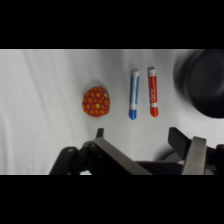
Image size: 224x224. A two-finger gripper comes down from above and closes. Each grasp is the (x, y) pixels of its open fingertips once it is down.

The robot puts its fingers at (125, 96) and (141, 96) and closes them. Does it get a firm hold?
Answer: Yes

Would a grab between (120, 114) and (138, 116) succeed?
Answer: No

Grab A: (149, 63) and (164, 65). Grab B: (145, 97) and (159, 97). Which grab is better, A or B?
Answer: B

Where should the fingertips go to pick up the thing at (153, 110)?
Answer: [[145, 95], [159, 92]]

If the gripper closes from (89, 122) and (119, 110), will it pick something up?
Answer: No

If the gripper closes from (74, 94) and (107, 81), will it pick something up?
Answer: No

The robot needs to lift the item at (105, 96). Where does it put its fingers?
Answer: [[80, 94], [114, 108]]

